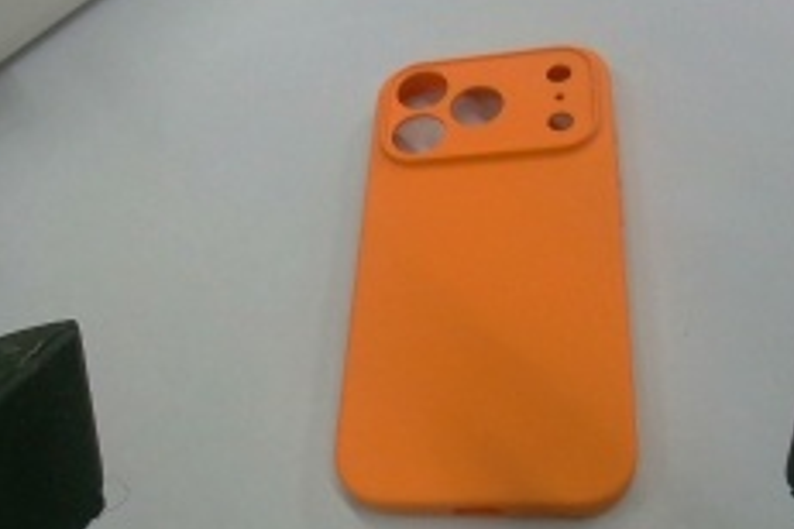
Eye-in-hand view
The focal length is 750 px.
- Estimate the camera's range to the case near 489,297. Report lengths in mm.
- Depth: 204 mm.
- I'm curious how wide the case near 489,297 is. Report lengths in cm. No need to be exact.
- Roughly 7 cm.
